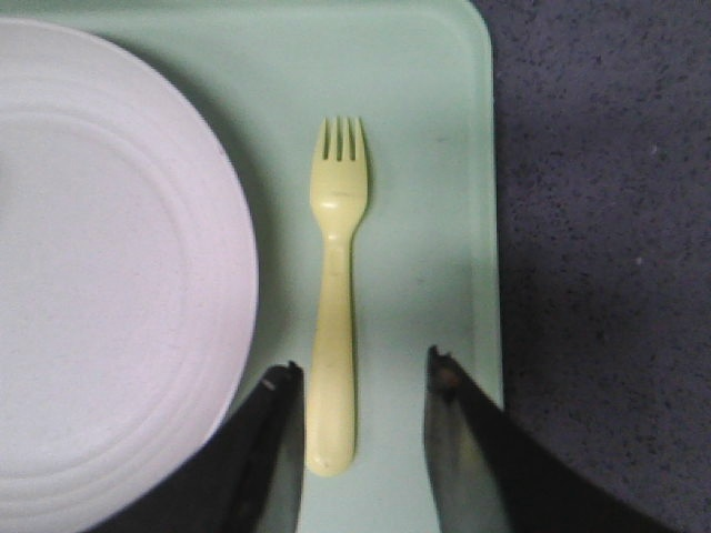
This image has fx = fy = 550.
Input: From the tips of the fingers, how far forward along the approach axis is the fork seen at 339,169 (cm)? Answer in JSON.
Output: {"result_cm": 14.3}
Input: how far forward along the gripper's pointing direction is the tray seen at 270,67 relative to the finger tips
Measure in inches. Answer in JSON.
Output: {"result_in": 6.7}
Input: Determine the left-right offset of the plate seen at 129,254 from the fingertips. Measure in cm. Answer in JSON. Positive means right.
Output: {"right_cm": -10.2}
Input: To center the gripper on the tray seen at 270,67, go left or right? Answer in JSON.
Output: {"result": "left"}
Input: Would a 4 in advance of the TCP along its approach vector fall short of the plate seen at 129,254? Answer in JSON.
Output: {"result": true}
